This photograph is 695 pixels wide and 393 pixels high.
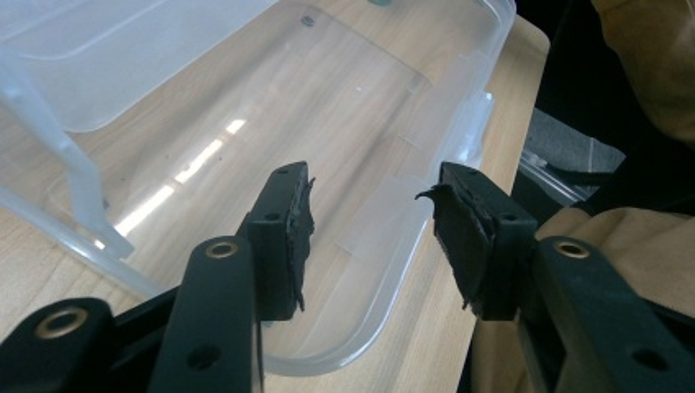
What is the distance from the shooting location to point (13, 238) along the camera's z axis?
191 mm

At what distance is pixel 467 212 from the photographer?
3.50 inches

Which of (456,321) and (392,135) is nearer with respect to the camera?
(456,321)

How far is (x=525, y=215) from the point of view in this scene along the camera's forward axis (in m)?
0.079

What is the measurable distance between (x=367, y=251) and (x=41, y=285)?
188mm

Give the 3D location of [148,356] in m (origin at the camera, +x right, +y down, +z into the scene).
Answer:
(-0.036, 0.029, 0.063)

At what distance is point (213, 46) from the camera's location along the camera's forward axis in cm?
29.5

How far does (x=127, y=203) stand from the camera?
0.709ft

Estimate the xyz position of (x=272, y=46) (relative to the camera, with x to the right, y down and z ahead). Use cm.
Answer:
(-6.7, -13.4, 31.6)

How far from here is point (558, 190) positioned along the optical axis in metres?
1.317

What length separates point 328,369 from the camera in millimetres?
117

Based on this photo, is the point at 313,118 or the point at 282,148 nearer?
the point at 282,148

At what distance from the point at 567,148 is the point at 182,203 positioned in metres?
1.582

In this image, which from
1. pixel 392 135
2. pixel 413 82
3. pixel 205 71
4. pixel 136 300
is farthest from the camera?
pixel 413 82

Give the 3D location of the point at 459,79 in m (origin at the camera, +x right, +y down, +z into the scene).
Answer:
(0.072, -0.076, 0.228)

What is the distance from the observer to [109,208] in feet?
0.694

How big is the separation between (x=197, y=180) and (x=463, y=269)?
0.645 ft

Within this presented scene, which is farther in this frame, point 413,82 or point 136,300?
point 413,82

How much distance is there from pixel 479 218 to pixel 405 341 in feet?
0.566

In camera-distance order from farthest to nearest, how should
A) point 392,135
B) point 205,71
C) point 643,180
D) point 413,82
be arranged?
point 643,180
point 413,82
point 392,135
point 205,71

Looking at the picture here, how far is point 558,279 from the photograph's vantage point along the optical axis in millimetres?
64

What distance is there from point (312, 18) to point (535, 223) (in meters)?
0.339

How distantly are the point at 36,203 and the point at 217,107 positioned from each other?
0.126 meters
